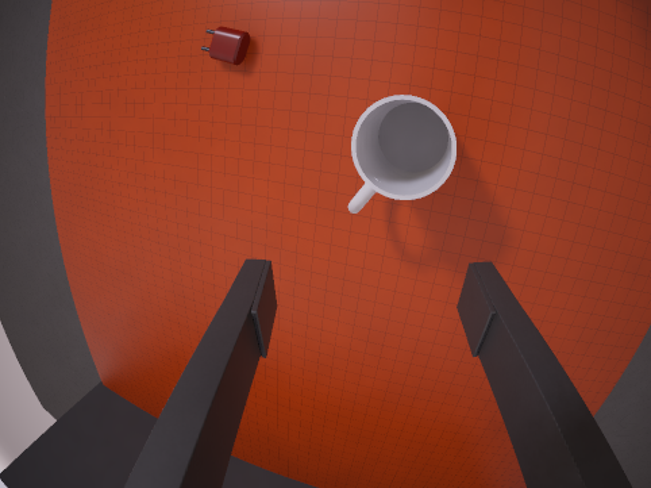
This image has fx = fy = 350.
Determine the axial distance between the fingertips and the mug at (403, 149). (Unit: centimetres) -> The mug at (403, 149) is 20.3 cm ahead.
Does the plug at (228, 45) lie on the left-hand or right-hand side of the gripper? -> Easy: left.
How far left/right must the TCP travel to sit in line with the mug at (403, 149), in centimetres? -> Something like 4.2 cm to the right.
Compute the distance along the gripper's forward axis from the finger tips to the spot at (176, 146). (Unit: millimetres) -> The spot at (176, 146) is 272 mm ahead.
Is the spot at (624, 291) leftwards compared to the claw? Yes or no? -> no
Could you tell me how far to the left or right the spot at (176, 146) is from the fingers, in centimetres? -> Best guess: 20.6 cm to the left.
